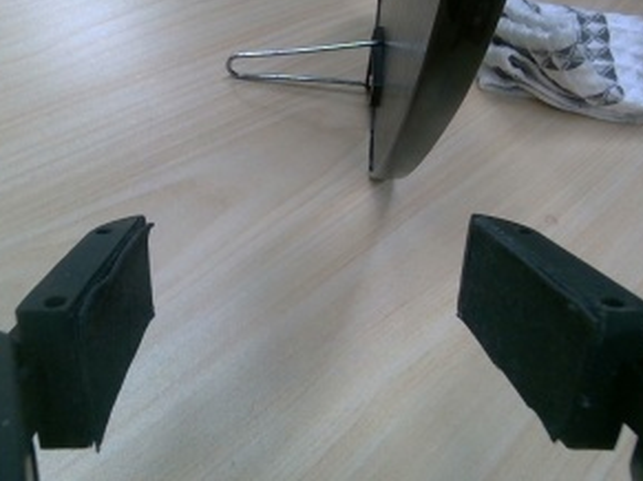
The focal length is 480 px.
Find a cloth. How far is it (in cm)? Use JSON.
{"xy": [617, 67], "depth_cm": 24.5}
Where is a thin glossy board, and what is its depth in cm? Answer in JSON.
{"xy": [425, 54], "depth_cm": 11.5}
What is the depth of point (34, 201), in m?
0.187
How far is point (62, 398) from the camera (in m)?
0.070
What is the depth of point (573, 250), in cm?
21.1
